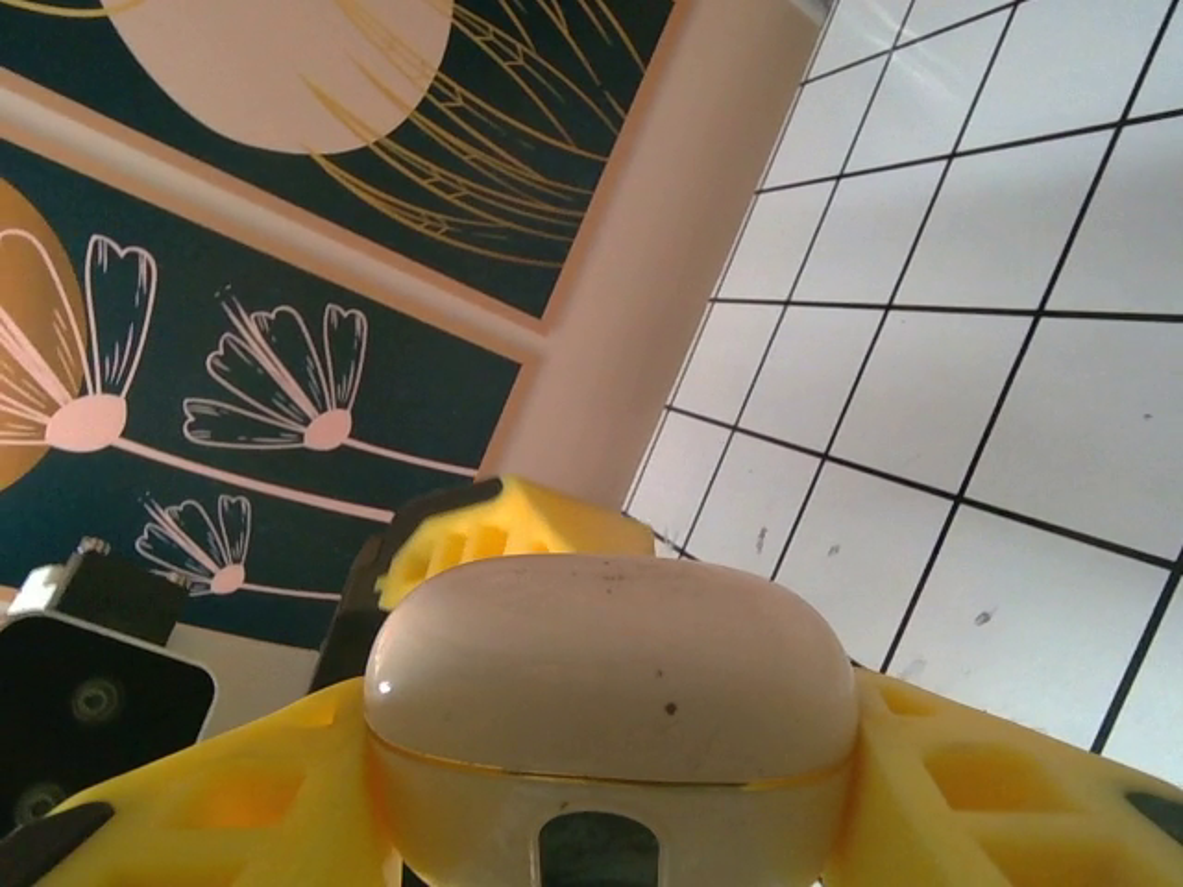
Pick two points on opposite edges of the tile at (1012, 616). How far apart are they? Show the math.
Actual span ≈ 8.9 cm
Endpoints: (928, 583), (1124, 661)
Span in pixels = √((1124 - 928)² + (661 - 583)²) = 211 px
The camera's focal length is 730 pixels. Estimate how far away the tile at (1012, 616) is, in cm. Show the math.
Depth = focal length · actual span / span in pixels = 730 · 8.9 / 211 = 30.8 cm
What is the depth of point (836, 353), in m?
0.476
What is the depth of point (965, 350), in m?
0.391
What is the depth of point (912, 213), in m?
0.460
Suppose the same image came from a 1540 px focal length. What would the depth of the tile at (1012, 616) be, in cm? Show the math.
Depth = focal length · actual span / span in pixels = 1540 · 8.9 / 211 = 65.0 cm
